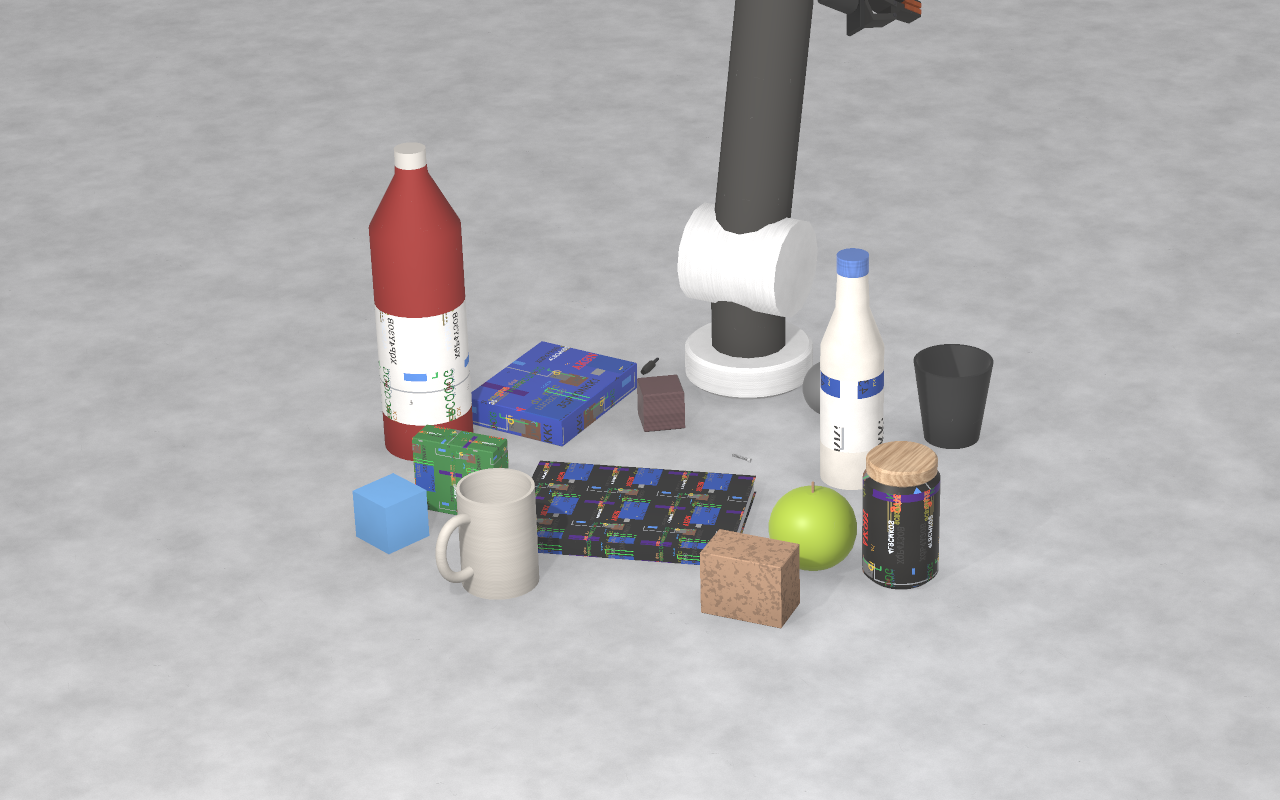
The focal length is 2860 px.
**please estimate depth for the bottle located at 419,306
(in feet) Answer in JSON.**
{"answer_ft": 8.9}

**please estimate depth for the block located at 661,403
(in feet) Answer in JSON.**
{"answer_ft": 9.3}

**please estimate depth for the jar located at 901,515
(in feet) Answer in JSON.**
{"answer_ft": 8.2}

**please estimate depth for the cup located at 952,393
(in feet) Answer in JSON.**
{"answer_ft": 9.0}

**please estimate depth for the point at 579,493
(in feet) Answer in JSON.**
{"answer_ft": 8.8}

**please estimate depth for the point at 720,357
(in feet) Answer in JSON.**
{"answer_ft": 9.5}

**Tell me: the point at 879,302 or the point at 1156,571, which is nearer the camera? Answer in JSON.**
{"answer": "point at 1156,571"}

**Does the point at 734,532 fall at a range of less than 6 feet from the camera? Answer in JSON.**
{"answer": false}

